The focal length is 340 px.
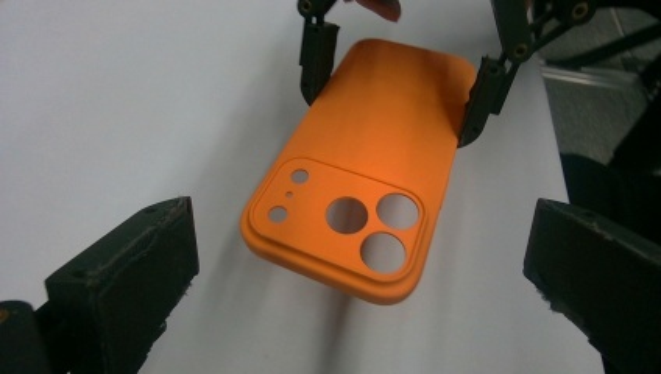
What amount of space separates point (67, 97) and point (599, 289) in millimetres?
335

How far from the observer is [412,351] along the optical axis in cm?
17.8

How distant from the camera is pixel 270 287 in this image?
0.19m

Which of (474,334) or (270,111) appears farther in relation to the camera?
(270,111)

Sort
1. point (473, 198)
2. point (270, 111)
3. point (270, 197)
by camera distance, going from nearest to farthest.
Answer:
point (270, 197) < point (473, 198) < point (270, 111)

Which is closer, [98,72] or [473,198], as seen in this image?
[473,198]

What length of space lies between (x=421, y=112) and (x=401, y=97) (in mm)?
15

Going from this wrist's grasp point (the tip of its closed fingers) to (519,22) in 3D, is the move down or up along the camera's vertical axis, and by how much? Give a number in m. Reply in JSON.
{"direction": "up", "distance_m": 0.073}

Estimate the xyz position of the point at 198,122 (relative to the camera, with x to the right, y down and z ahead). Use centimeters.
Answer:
(-9.8, -4.8, 25.2)

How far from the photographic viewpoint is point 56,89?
26.4 centimetres

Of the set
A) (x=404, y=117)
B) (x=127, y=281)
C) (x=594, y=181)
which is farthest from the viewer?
(x=594, y=181)

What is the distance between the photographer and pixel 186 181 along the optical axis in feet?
0.74

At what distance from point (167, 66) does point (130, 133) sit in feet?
0.24

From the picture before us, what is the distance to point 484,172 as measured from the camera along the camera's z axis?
9.39 inches

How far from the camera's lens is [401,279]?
0.403 ft

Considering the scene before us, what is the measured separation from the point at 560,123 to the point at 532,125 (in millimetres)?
986

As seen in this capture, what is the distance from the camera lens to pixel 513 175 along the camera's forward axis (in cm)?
23.9

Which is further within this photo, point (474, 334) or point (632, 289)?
point (474, 334)

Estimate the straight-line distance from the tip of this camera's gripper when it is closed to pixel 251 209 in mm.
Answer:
49

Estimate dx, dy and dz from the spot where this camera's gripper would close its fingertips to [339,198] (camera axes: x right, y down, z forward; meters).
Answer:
(-0.006, -0.003, 0.030)

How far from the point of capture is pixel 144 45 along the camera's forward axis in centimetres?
29.3

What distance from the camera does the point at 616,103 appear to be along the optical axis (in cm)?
110.6

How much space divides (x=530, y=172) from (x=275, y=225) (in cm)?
19.7

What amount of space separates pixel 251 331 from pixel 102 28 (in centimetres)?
30.1

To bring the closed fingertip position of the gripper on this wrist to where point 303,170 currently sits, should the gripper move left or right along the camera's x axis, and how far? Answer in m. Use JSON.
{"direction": "left", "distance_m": 0.022}

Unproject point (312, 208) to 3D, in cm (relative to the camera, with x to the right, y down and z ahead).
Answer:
(-0.7, 0.9, 14.0)

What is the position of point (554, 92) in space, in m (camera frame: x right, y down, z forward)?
(0.752, -0.319, 1.130)
